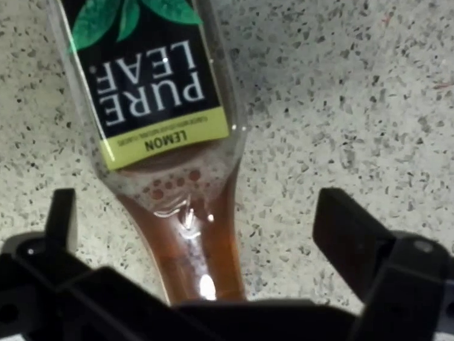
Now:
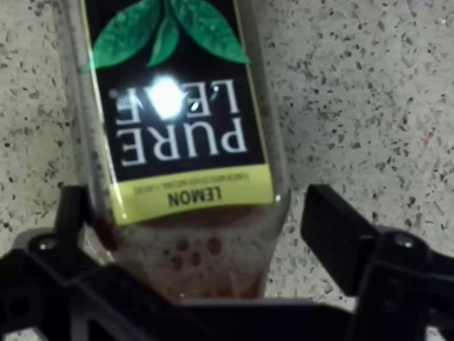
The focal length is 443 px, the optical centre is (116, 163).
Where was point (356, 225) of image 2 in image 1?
on the gripper
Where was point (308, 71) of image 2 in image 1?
out of view
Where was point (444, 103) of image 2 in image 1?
out of view
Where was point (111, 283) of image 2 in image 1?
on the gripper
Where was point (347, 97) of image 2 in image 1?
out of view
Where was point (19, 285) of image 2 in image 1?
on the gripper
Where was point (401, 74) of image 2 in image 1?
out of view
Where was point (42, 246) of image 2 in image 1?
on the gripper
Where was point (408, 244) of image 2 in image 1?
on the gripper
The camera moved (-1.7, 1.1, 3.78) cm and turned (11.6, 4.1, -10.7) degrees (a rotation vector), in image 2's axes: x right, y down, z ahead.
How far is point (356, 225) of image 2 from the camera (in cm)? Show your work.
Match in image 1: it moves with the camera, so can't triangulate
Estimated depth ≈ 13.0 cm
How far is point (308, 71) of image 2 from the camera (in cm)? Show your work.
Match in image 1: out of view, so can't triangulate
Estimated depth ≈ 21.1 cm
